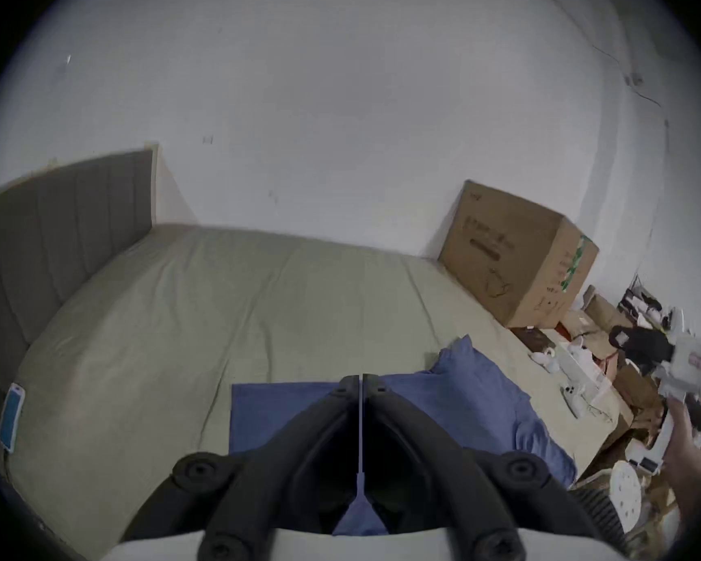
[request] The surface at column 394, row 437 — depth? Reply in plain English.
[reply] Around 6.7 cm.
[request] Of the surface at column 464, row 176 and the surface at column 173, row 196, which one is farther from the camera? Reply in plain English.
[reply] The surface at column 464, row 176, by depth.
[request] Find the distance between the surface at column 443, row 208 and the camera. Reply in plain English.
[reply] Depth: 112.6 cm.
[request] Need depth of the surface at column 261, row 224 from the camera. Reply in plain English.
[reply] Maybe 98.6 cm.
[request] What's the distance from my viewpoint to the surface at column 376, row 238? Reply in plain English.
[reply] Close to 114.0 cm.
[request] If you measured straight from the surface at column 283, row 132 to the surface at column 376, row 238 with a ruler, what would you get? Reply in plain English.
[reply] 66.4 cm
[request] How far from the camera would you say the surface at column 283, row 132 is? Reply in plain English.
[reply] Depth: 80.9 cm.
